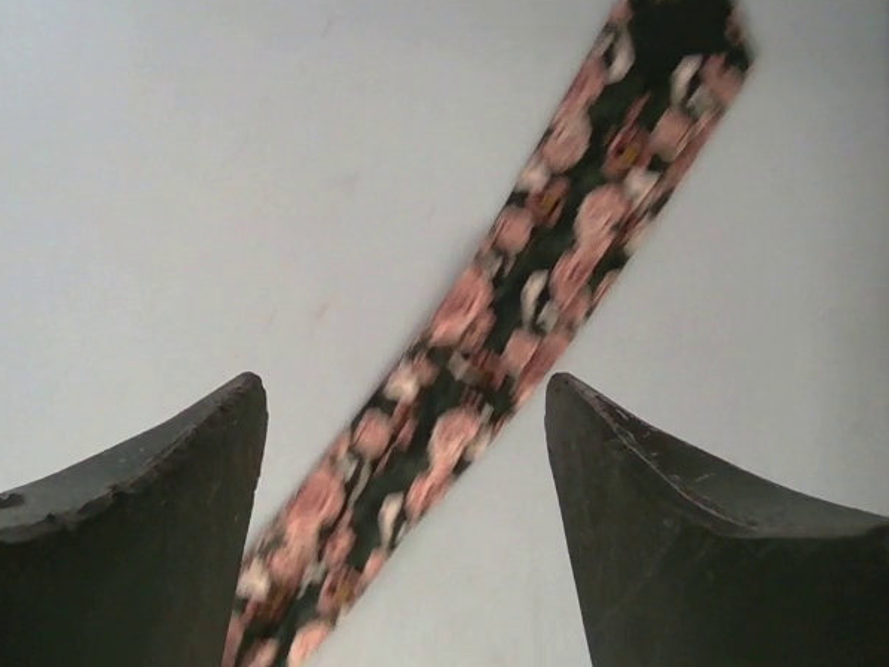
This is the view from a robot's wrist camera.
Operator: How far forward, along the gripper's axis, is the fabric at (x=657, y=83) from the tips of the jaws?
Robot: around 0.226 m
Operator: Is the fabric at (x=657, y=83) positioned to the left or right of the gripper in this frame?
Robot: right
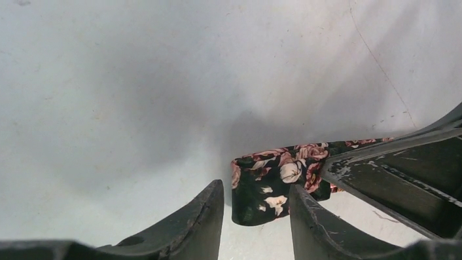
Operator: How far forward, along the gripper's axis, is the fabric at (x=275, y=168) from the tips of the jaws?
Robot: around 0.018 m
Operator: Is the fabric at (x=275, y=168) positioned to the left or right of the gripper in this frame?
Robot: right
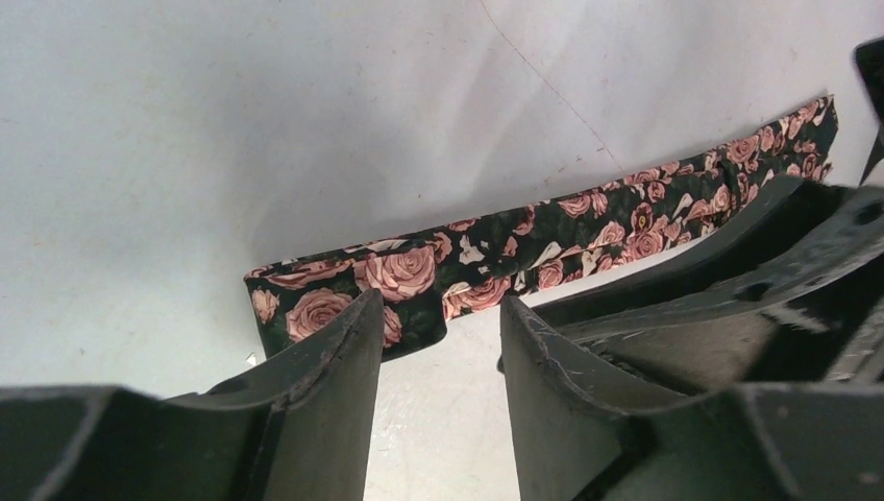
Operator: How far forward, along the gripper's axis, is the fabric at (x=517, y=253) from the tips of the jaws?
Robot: around 0.057 m
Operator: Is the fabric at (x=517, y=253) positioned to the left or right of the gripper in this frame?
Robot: right
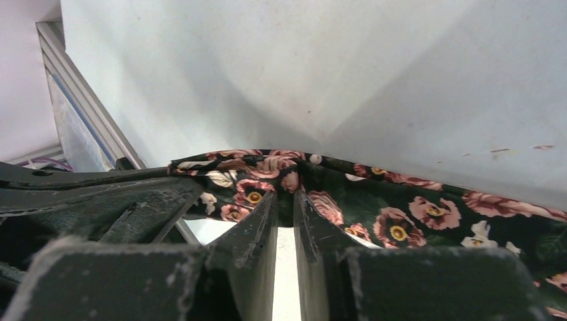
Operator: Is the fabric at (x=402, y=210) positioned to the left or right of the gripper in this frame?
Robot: right
